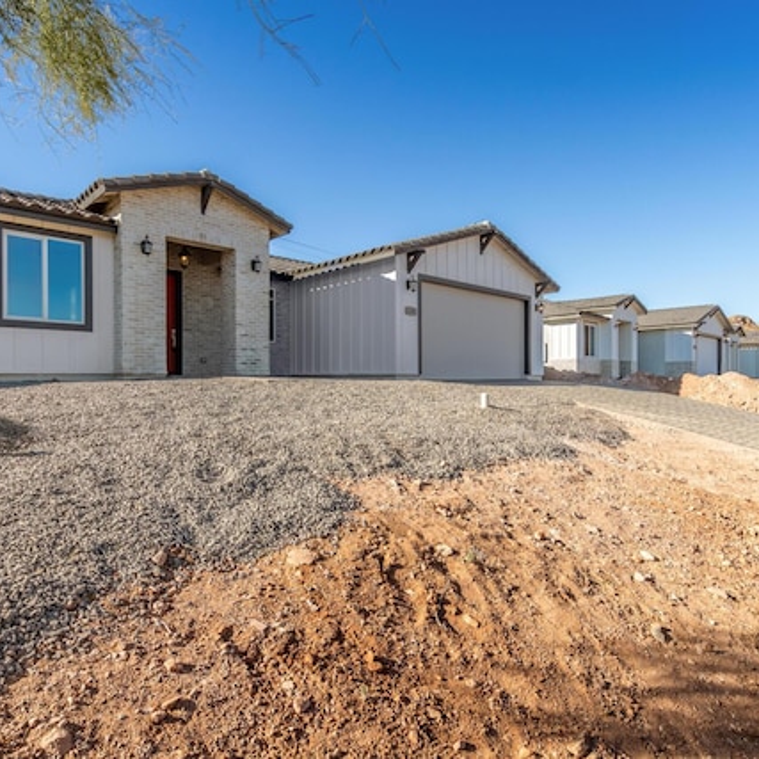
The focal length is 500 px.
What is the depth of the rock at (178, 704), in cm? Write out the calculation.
Edges: (158, 707), (194, 703)
True size ≈ 13.6 cm
Size in pixels = √((194 − 158)² + (707 − 703)²) = 36 px
Depth = focal length × true size / size in pixels = 500 × 13.6 / 36 = 188.9 cm
